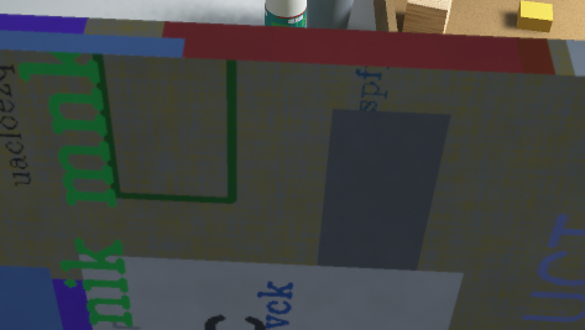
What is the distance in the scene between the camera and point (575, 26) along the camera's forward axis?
124.3 centimetres

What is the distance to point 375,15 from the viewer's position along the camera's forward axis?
1242mm

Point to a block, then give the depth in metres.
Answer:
(534, 16), 1.223 metres

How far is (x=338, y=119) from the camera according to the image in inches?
13.72

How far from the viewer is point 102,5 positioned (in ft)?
4.067

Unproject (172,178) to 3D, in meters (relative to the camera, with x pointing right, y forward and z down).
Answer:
(-0.047, 0.372, 0.005)

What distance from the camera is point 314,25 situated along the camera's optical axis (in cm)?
118.5

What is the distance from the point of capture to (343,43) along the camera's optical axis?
33.9 centimetres

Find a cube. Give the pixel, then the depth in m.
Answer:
(428, 8), 1.177 m

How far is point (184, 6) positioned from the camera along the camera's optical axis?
124.5 centimetres

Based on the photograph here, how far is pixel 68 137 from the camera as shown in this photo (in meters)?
0.358
